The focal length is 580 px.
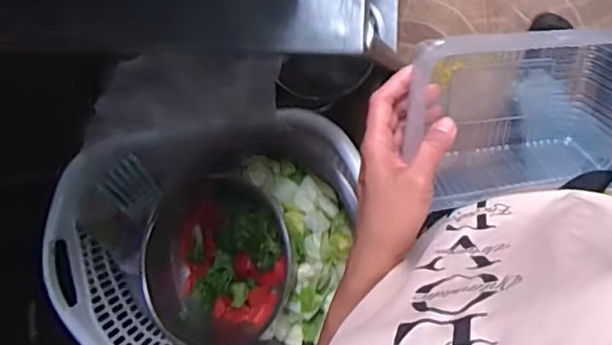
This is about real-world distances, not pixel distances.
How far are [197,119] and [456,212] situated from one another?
0.446m

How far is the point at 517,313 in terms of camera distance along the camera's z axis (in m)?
0.268

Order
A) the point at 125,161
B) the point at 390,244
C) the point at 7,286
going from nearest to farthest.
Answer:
the point at 390,244 < the point at 125,161 < the point at 7,286

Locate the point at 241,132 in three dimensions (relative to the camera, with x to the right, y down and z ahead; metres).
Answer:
(-0.081, -0.054, 0.768)

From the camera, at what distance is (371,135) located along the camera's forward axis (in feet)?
1.351

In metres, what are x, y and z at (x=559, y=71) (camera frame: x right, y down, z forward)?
(0.216, -0.085, 0.469)

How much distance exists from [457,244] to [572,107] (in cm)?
18.6

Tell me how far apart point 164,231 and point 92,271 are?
0.575 feet

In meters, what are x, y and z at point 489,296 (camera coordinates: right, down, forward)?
(0.095, 0.063, 0.298)

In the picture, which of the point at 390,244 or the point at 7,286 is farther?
the point at 7,286

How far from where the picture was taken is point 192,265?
0.816 metres

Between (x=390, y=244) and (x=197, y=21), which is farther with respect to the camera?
(x=197, y=21)

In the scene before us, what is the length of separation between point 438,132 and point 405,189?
48 millimetres

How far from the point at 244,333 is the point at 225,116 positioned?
0.281m

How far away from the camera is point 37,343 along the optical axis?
1.089 m

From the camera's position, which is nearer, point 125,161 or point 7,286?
point 125,161

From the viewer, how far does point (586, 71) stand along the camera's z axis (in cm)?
45.4

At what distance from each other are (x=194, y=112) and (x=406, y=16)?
65.7cm

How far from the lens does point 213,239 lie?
2.647 feet

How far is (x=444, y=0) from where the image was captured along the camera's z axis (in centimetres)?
120.7

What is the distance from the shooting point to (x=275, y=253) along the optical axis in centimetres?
77.8

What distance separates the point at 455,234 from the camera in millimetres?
402

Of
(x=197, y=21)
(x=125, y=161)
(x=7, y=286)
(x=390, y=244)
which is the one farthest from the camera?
(x=7, y=286)
